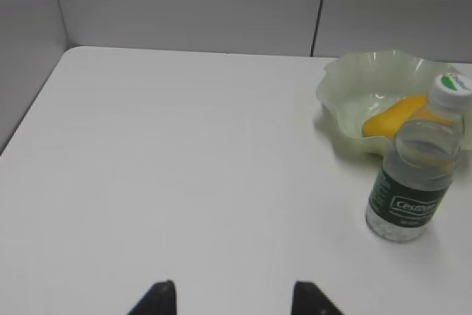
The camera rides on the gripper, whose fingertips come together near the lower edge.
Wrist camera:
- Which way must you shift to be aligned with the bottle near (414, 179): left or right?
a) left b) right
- b
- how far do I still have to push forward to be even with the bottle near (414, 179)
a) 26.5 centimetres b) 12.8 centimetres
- a
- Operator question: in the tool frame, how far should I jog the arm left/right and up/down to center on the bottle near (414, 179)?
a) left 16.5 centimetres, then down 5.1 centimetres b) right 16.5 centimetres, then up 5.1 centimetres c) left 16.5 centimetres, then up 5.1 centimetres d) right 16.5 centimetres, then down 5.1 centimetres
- d
